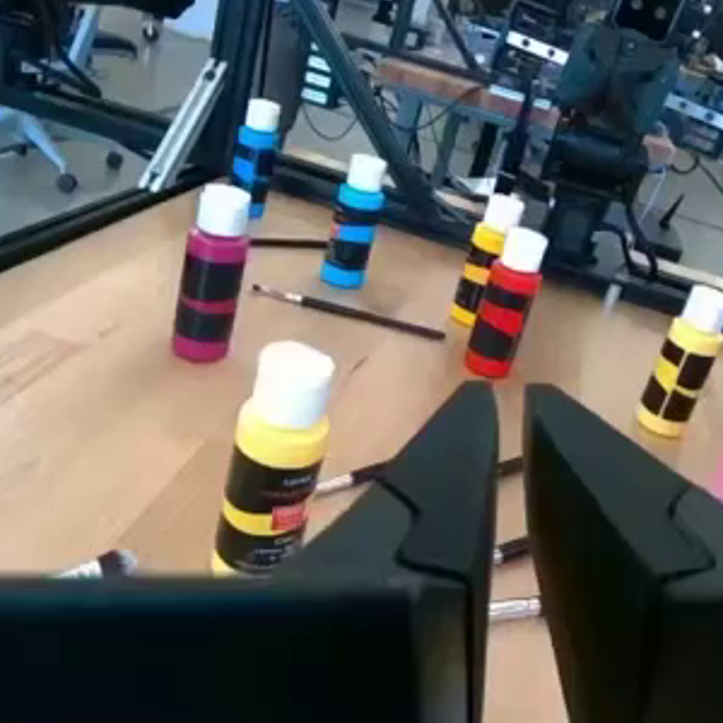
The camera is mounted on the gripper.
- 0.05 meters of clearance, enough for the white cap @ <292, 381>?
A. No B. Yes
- B.
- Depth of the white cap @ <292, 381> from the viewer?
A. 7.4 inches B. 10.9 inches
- B.
